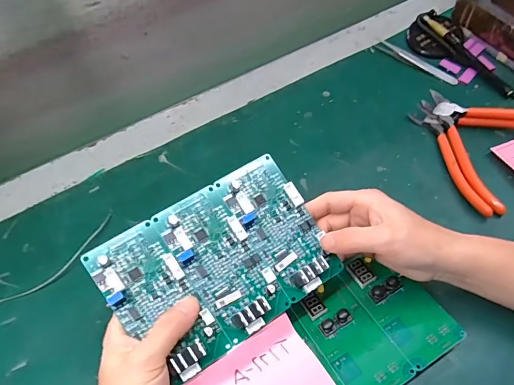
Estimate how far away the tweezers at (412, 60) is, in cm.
46.6
